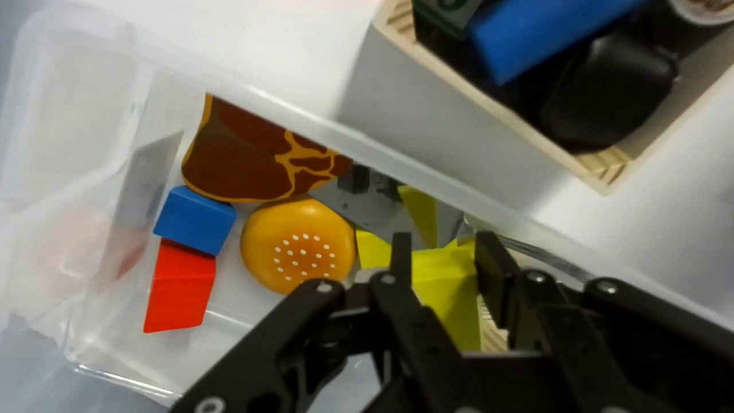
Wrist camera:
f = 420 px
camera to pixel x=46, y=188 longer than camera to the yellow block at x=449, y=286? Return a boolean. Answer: true
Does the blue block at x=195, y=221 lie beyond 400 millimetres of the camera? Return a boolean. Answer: false
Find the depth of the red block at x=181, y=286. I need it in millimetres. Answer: about 234 millimetres
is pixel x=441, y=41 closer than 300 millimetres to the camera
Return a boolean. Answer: true
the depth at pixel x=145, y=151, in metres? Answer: about 0.195 metres
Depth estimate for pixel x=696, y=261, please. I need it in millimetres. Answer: about 278 millimetres
